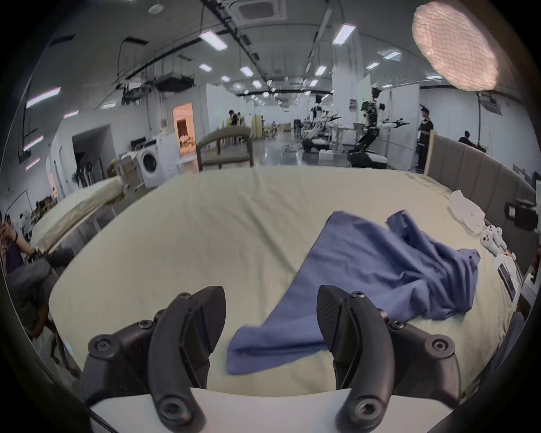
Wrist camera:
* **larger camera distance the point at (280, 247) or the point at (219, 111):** point at (219, 111)
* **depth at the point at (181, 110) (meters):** 5.57
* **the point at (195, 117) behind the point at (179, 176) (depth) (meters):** 4.72
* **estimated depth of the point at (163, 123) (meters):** 5.45
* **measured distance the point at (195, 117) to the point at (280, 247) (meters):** 7.75
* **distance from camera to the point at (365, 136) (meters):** 2.20
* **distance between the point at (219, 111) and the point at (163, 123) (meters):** 2.73
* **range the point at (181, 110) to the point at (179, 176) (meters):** 7.35
